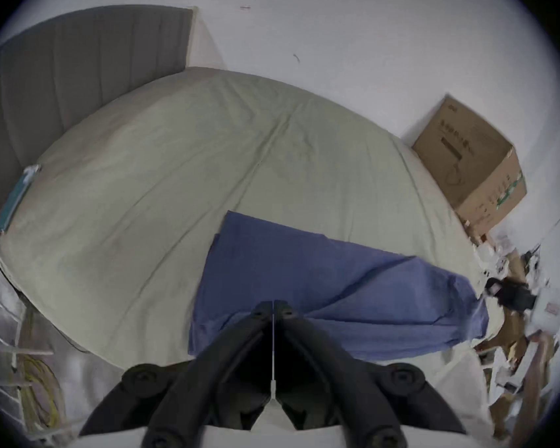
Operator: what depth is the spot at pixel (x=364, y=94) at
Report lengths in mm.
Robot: 837 millimetres
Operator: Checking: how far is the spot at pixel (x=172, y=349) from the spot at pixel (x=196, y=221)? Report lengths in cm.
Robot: 14.9 centimetres
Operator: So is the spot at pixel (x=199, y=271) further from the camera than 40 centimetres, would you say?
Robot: Nope
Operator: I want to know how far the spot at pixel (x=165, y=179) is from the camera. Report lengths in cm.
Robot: 23.5 centimetres
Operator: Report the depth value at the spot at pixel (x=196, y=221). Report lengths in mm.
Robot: 216 millimetres
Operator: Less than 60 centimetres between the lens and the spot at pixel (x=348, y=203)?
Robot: Yep
